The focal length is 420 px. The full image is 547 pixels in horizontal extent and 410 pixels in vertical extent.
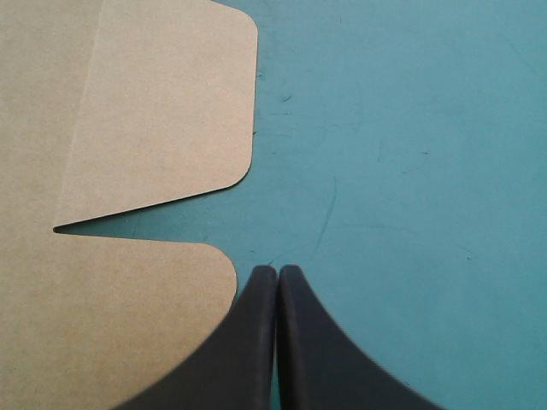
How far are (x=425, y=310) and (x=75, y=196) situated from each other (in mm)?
187

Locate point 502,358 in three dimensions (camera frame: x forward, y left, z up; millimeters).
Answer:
(206, -111, -84)

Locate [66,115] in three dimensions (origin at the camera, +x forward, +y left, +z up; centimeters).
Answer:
(23.8, 11.5, 3.9)

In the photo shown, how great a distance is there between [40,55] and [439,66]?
0.800 feet

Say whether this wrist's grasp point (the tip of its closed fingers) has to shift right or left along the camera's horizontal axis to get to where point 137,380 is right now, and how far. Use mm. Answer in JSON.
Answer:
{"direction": "left", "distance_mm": 61}

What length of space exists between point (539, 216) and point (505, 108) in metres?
0.069

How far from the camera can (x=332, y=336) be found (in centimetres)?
8.2

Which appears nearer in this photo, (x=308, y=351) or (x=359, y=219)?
(x=308, y=351)

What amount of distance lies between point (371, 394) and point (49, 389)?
0.174 metres

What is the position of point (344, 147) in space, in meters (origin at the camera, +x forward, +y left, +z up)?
(0.244, -0.041, 0.022)

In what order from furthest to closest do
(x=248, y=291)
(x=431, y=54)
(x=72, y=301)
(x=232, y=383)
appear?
(x=431, y=54) → (x=72, y=301) → (x=248, y=291) → (x=232, y=383)

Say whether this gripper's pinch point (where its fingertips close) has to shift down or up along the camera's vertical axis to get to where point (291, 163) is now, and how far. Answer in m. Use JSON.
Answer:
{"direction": "up", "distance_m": 0.044}

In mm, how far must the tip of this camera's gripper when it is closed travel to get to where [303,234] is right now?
101

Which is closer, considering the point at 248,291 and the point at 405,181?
the point at 248,291

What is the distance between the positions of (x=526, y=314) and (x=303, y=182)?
0.130m

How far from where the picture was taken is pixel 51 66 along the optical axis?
0.250 m

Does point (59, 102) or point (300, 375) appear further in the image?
point (59, 102)

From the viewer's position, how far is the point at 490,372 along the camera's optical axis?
20.3 centimetres

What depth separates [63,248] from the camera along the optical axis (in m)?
0.208

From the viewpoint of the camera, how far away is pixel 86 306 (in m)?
0.198

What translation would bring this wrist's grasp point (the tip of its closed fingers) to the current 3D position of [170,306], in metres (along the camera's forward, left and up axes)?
(0.079, 0.050, -0.025)

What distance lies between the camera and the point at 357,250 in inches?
8.71

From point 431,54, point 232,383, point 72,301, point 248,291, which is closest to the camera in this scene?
point 232,383

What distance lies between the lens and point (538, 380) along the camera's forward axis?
0.666 ft

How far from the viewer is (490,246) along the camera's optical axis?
0.227m

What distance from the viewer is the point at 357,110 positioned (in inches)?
9.99

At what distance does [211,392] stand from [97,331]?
15.4 cm
